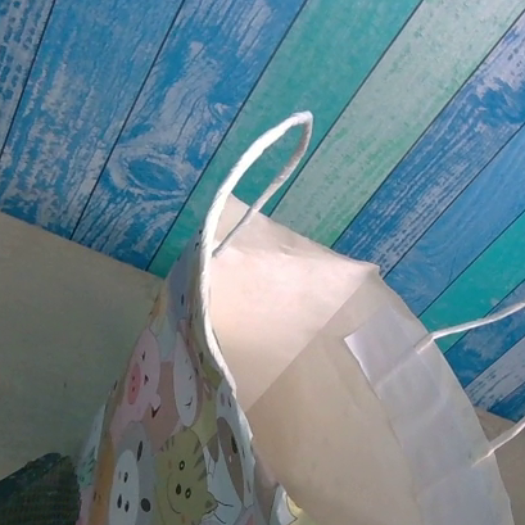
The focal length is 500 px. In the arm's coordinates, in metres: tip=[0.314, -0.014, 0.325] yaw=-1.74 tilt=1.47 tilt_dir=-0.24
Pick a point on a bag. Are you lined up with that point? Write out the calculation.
Bag: pixel (289, 430)
Spot straight below the gripper: below the image
Offset right in the image: about 0.105 m
Offset up in the image: about 0.195 m
Image right, in the arm's axes = (cos(yaw), sin(yaw)) = (cos(-1.74), sin(-1.74)) = (-0.168, -0.986)
Image up, in the arm's axes = (-sin(yaw), cos(yaw)) = (0.986, -0.168)
Move = offset right * image right + offset up * image up = 0.105 * (-0.168, -0.986) + 0.195 * (0.986, -0.168) = (0.175, -0.136) m
Goal = tip + move = (0.314, -0.014) + (0.175, -0.136) = (0.489, -0.150) m
Length of the move = sqrt(0.175^2 + (-0.136)^2) = 0.222 m
Lined up (within 0.02 m)? 0.222 >= 0.02, so no
